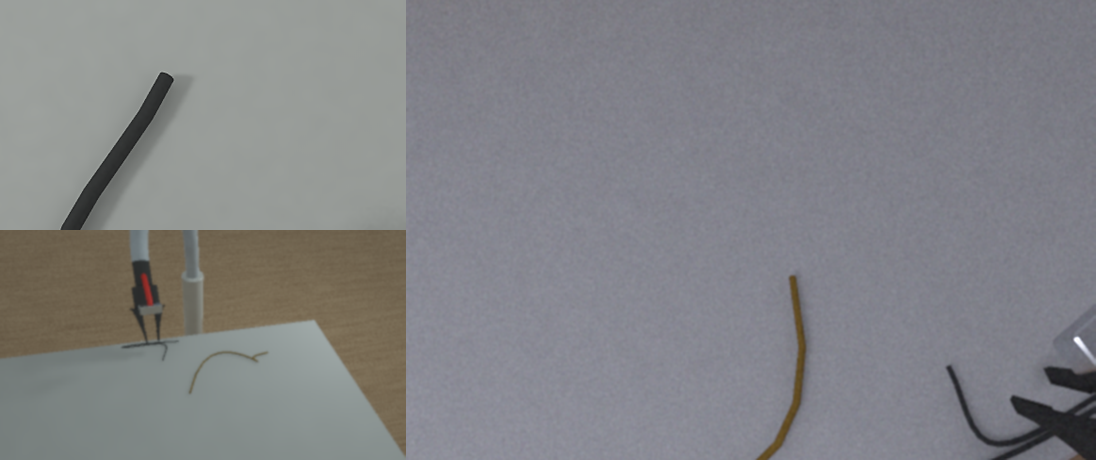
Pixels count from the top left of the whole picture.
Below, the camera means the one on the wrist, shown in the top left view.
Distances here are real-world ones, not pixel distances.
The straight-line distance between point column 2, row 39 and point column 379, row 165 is 0.116 meters.
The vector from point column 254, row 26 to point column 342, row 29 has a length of 0.028 meters.
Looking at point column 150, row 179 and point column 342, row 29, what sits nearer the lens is point column 150, row 179.
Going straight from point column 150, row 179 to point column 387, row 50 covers 0.084 meters.
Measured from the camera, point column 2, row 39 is 0.156 meters away.
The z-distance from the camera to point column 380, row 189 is 0.144 meters.
